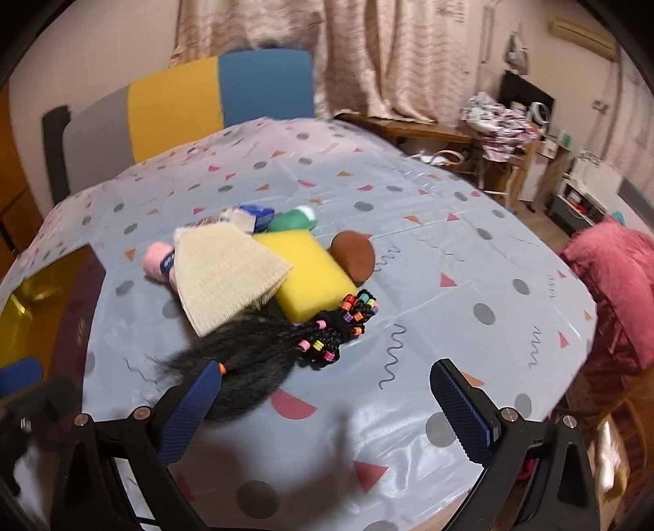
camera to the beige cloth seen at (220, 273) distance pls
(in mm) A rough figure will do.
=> 198 mm
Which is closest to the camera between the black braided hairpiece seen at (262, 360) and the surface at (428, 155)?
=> the black braided hairpiece seen at (262, 360)
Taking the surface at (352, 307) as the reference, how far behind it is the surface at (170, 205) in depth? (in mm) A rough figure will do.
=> 199 mm
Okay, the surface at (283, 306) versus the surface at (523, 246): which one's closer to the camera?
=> the surface at (283, 306)
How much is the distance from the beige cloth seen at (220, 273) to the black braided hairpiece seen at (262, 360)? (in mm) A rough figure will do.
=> 86 mm
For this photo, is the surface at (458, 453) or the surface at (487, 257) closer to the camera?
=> the surface at (458, 453)
